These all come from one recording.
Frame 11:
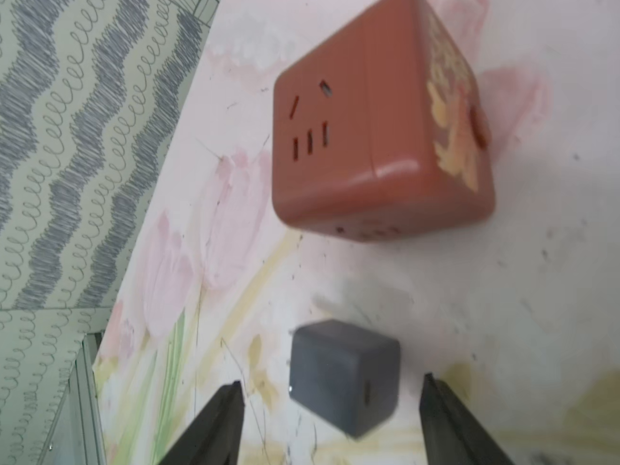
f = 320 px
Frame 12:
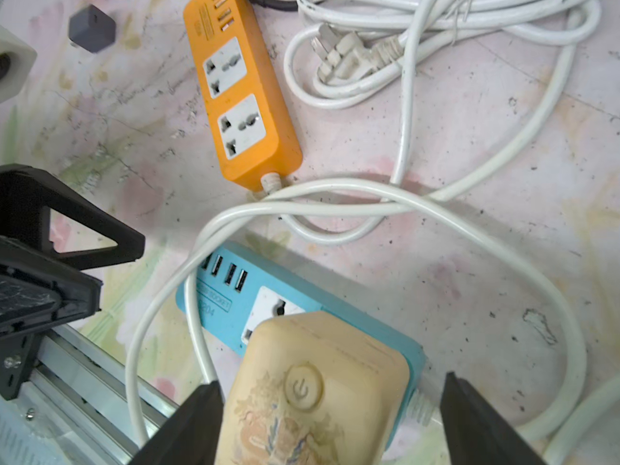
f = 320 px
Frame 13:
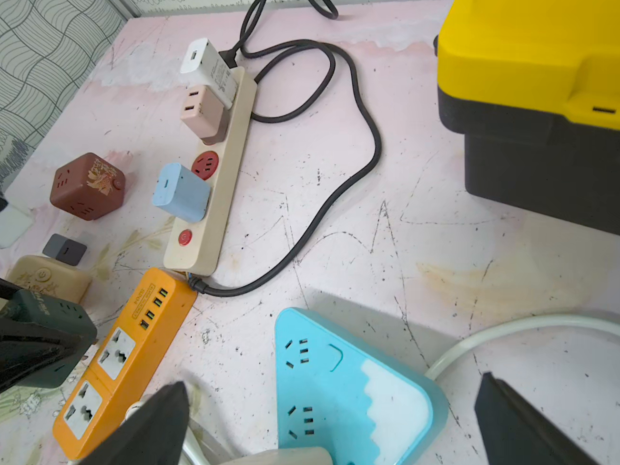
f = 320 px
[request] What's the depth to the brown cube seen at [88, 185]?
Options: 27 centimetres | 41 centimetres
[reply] 41 centimetres
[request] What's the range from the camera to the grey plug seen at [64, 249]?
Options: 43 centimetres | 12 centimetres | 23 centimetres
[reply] 43 centimetres
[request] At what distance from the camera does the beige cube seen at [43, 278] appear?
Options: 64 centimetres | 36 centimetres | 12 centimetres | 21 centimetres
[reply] 36 centimetres
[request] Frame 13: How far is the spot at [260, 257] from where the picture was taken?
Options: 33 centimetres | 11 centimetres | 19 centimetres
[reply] 33 centimetres
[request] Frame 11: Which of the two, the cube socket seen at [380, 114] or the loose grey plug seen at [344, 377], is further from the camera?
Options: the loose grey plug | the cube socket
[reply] the loose grey plug
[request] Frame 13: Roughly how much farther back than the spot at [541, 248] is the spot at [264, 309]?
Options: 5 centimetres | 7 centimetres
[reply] 7 centimetres
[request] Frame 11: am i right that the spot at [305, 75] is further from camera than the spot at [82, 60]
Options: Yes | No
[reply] No
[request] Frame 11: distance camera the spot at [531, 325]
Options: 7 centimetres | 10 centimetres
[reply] 10 centimetres
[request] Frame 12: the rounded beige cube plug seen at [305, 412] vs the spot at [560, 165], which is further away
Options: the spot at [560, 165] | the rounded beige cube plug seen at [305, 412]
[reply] the spot at [560, 165]
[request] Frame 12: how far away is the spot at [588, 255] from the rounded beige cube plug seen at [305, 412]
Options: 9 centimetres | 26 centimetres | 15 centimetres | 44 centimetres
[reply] 15 centimetres
